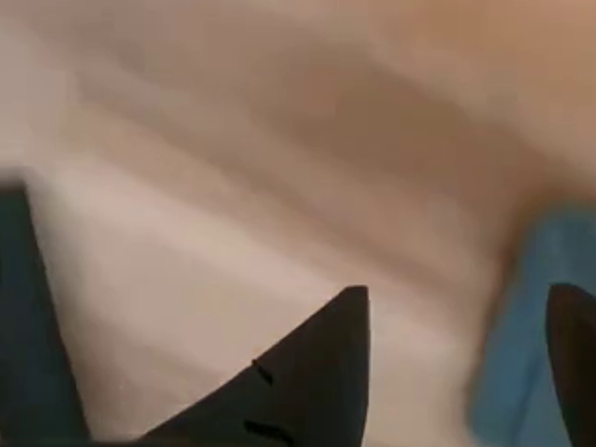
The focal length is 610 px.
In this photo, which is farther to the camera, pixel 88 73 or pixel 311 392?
pixel 88 73

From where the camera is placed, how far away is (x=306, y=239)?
0.611 feet

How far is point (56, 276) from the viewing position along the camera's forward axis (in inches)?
8.07

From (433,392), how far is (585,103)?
0.104 m

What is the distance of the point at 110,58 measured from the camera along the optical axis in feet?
0.589

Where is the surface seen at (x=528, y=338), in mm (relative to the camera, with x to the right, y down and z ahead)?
(71, 36, 178)

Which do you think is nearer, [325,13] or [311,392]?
[311,392]

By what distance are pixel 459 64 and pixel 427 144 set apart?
0.024 m

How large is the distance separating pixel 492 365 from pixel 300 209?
0.077m

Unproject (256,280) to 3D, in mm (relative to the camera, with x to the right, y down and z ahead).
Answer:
(-12, 18, 194)

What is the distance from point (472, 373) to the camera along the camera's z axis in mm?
191

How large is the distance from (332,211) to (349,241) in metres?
0.011

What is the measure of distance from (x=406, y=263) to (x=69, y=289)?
106mm

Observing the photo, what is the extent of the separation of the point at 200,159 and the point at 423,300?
0.262 feet

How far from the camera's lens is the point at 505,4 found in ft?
0.506

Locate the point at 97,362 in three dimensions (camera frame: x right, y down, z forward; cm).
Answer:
(-6.4, 4.5, 21.3)

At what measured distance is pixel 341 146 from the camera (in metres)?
0.175

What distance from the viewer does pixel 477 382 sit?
189 mm

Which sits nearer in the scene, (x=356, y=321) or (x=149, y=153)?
(x=356, y=321)

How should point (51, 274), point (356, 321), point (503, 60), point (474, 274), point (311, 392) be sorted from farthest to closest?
1. point (51, 274)
2. point (474, 274)
3. point (503, 60)
4. point (356, 321)
5. point (311, 392)

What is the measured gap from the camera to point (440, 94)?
165 mm

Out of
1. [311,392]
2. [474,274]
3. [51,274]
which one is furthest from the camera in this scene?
[51,274]

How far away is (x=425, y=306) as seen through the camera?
0.186m
